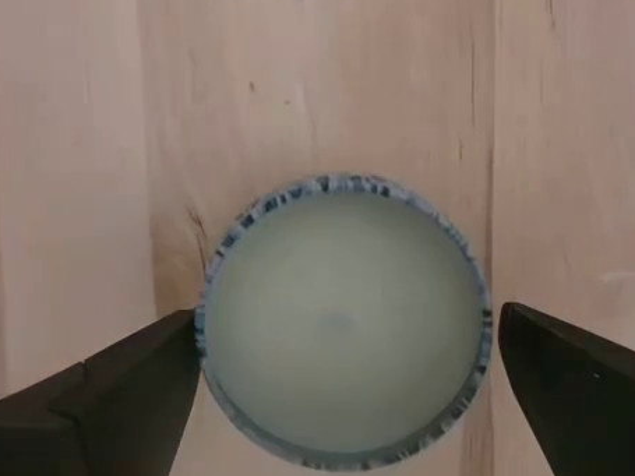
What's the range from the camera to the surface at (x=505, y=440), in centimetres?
13.0 cm
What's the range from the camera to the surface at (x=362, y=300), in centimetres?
9.4 cm
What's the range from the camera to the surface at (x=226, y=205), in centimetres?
12.3 cm
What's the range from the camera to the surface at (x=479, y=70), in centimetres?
12.1 cm
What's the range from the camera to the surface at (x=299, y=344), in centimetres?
9.5 cm
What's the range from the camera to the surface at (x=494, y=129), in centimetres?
12.2 cm
